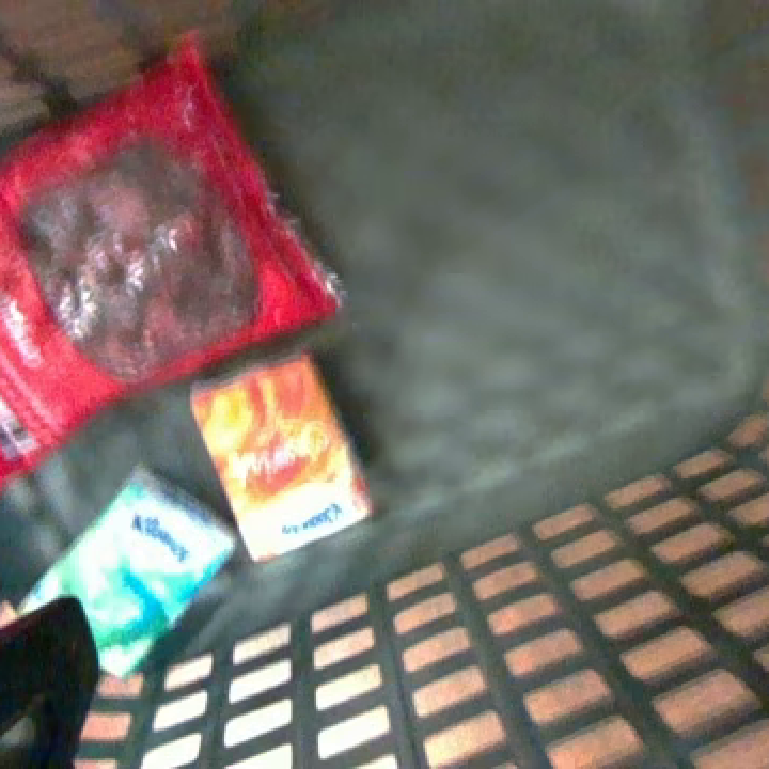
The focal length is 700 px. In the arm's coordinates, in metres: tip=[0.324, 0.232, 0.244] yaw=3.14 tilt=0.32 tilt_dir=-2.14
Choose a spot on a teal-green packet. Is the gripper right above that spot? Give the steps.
Teal-green packet: pixel (135, 567)
Spot straight below the gripper: (349, 370)
Offset right in the image ≈ -0.091 m
Offset up in the image ≈ -0.076 m
Image right, in the arm's axes = (cos(yaw), sin(yaw)) = (cos(3.14), sin(3.14)) = (-1.000, 0.002)
Image up, in the arm's axes = (-sin(yaw), cos(yaw)) = (-0.002, -1.000)
Move = offset right × image right + offset up × image up = -0.091 × (-1.000, 0.002) + (-0.076) × (-0.002, -1.000) = (0.091, 0.076) m
Goal = tip + move = (0.324, 0.232) + (0.091, 0.076) = (0.415, 0.308) m
Distance to move = √(0.091² + 0.076²) = 0.119 m
Lined up (within 0.02 m)? 0.119 ≥ 0.02, so no
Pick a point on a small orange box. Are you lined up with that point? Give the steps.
Small orange box: pixel (274, 436)
Spot straight below the gripper: (349, 370)
Offset right in the image ≈ -0.033 m
Offset up in the image ≈ -0.024 m
Image right, in the arm's axes = (cos(yaw), sin(yaw)) = (cos(3.14), sin(3.14)) = (-1.000, 0.002)
Image up, in the arm's axes = (-sin(yaw), cos(yaw)) = (-0.002, -1.000)
Move = offset right × image right + offset up × image up = -0.033 × (-1.000, 0.002) + (-0.024) × (-0.002, -1.000) = (0.033, 0.024) m
Goal = tip + move = (0.324, 0.232) + (0.033, 0.024) = (0.357, 0.256) m
Distance to move = √(0.033² + 0.024²) = 0.041 m
Lined up (within 0.02 m)? 0.041 ≥ 0.02, so no
